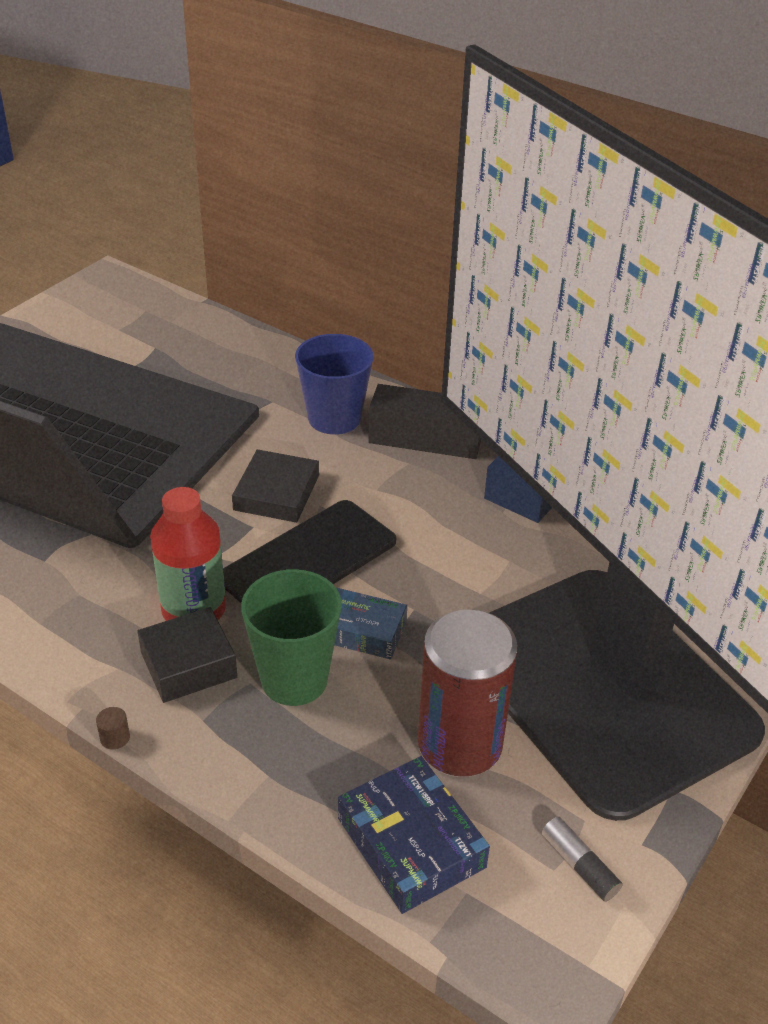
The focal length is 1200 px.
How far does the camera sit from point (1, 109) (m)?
2.932 m
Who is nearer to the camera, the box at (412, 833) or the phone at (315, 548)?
the box
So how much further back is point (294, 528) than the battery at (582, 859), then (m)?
0.260 m
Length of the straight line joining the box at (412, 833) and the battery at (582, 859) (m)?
0.121 m
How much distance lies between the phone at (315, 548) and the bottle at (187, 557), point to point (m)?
0.155 m
